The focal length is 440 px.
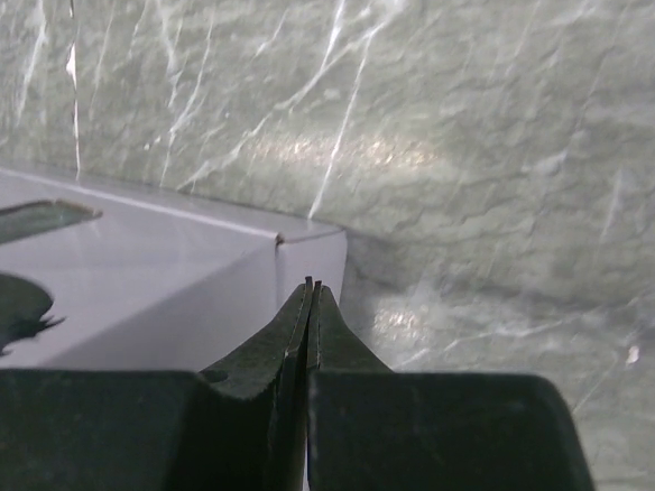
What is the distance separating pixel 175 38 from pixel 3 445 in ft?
0.902

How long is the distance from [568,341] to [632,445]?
0.048m

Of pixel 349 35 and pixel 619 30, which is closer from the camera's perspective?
pixel 619 30

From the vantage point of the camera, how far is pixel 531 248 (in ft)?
0.616

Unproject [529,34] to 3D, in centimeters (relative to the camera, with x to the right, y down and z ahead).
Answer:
(8.3, -8.7, 17.8)

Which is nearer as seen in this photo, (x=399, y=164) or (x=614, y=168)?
(x=614, y=168)

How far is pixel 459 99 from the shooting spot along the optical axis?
193 millimetres

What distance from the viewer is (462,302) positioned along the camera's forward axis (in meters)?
0.203

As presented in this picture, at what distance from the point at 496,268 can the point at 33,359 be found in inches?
6.75

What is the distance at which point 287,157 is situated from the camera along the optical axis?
23.5cm

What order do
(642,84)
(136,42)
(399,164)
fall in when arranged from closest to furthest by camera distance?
(642,84) → (399,164) → (136,42)

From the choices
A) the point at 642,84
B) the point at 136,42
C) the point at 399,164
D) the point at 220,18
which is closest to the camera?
the point at 642,84

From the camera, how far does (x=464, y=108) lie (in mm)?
193

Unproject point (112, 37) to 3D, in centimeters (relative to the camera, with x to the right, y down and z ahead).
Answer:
(-13.9, -13.5, 28.2)

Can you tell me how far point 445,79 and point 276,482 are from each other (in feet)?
0.587

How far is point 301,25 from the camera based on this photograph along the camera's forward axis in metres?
0.223

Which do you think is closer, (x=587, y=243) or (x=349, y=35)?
(x=587, y=243)

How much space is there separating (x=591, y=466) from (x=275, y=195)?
19.4cm

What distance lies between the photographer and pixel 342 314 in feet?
0.758

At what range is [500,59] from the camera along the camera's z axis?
0.184 m

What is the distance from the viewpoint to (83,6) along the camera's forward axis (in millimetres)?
291

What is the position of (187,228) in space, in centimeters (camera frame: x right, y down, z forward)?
(-6.0, -0.8, 19.0)

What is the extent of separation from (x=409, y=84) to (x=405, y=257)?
81 mm
